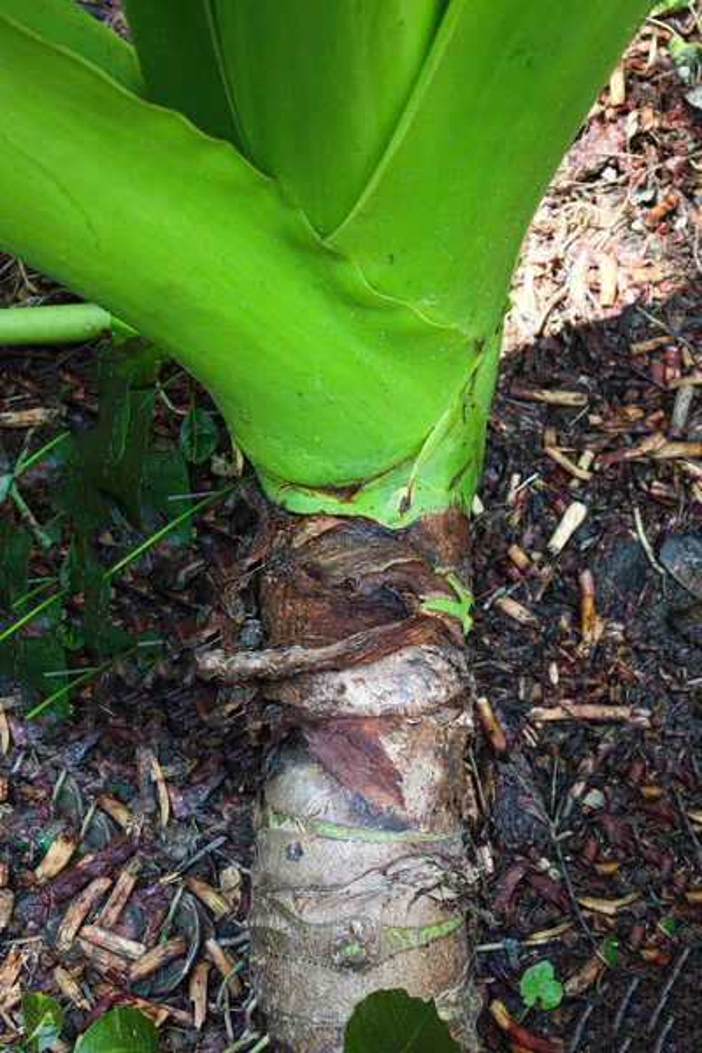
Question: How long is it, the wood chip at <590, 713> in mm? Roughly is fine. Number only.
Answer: 71

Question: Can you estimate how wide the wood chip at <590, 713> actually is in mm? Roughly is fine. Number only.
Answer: 10

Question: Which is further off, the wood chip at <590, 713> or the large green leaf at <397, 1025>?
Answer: wood chip

